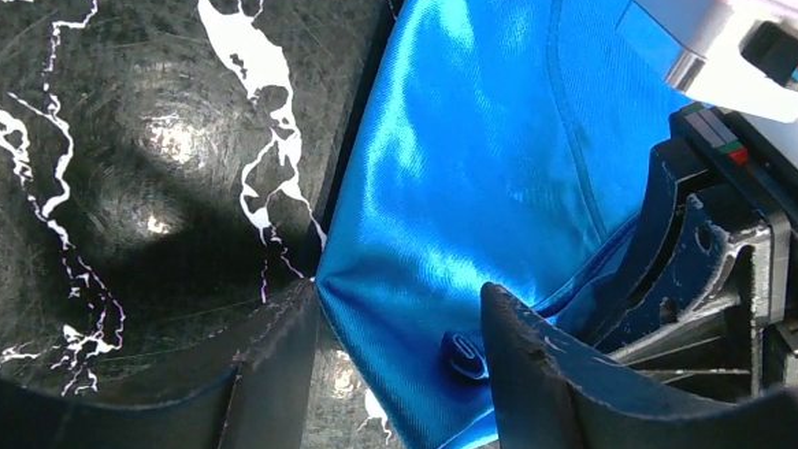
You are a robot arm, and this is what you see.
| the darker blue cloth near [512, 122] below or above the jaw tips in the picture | Above |
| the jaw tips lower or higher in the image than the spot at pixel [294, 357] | Higher |
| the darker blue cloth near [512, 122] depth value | 192 millimetres |
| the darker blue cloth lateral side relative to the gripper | Right |
